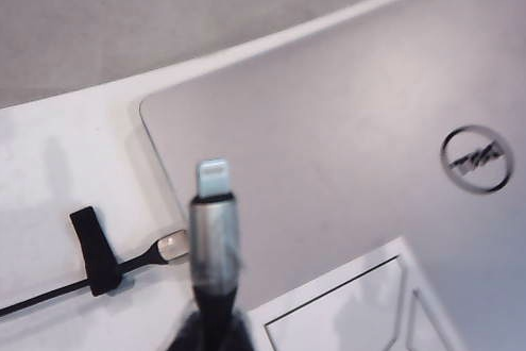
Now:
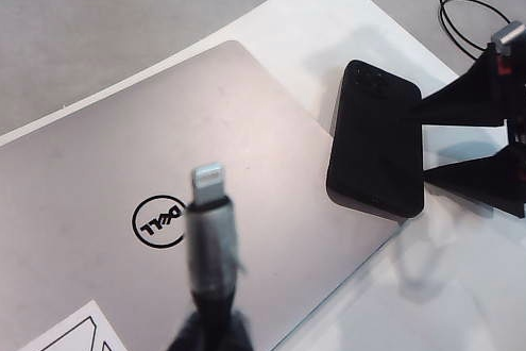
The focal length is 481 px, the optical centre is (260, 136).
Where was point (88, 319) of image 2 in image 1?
[394, 259]
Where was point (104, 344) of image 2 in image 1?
[413, 292]
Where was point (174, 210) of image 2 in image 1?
[493, 147]
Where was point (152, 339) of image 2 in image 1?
[472, 302]
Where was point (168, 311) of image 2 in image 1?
[490, 271]
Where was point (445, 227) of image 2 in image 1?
out of view
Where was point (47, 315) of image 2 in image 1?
[349, 243]
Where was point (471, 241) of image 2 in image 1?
out of view
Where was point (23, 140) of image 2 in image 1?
[314, 38]
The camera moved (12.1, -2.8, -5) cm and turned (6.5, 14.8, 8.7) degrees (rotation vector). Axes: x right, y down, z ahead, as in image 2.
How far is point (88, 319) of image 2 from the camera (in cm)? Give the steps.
Same point in image 1: (394, 259)
Lens distortion: small
With the camera's turn undone = (394, 259) rotated by (-6.5, -14.8, -8.7) degrees = (290, 300)
Disparity in x = 290 - 88 = 202 px
Pixels from centre = 290 - 260 = 30 px
Depth = (focal length * move right - pixels from centre * move ahead) / disparity = (481 * 12.1 - 30 * (-5)) / 202 = (5820.1 - (-150)) / 202 = 5970.1 / 202 = 29.6 cm
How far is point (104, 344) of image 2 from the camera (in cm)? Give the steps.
Same point in image 1: (413, 292)
Lens distortion: small
With the camera's turn undone = (413, 292) rotated by (-6.5, -14.8, -8.7) degrees = (313, 329)
Disparity in x = 313 - 104 = 209 px
Pixels from centre = 313 - 260 = 53 px
Depth = (focal length * move right - pixels from centre * move ahead) / disparity = (481 * 12.1 - 53 * (-5)) / 209 = (5820.1 - (-265)) / 209 = 6085.1 / 209 = 29.1 cm
